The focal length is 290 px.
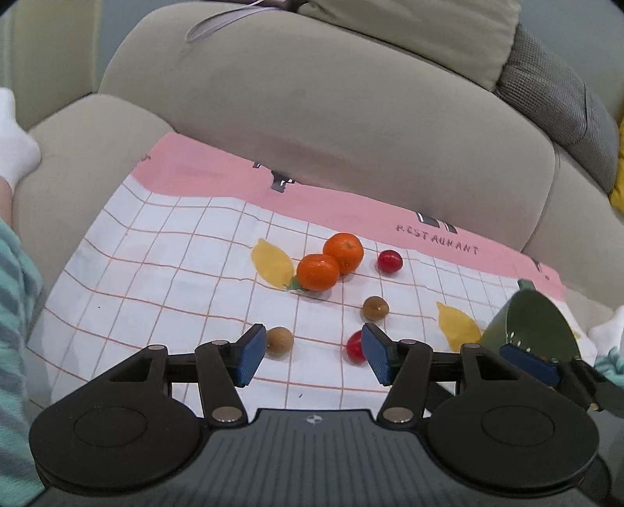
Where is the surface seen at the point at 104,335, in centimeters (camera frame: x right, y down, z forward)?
(-20.3, 7.3, 22.3)

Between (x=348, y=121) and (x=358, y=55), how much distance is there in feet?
0.406

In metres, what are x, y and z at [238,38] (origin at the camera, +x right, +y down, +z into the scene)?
(-0.125, -0.373, 0.373)

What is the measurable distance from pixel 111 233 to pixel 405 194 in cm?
46.2

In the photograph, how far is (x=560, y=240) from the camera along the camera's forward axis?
0.516 m

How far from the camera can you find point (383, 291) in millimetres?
339

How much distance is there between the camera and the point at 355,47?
15.32 inches

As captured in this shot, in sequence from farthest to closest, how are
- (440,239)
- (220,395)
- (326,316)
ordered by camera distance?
1. (440,239)
2. (326,316)
3. (220,395)

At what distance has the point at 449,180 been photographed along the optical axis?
1.550ft

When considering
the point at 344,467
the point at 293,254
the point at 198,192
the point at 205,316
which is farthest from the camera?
the point at 198,192

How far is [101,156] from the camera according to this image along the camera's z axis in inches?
12.36

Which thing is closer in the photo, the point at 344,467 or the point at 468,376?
the point at 344,467

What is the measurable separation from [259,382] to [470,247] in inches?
16.49

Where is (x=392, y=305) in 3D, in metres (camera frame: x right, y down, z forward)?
(0.092, 0.052, 0.327)

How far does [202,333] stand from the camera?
0.248 m

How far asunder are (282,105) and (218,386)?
17.84 inches

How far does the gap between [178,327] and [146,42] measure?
519 mm

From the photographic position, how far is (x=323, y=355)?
0.265 m

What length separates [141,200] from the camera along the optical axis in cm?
34.6

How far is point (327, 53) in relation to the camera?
39.0 cm

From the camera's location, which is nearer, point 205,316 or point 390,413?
point 390,413

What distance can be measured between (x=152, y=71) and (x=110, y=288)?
15.78 inches
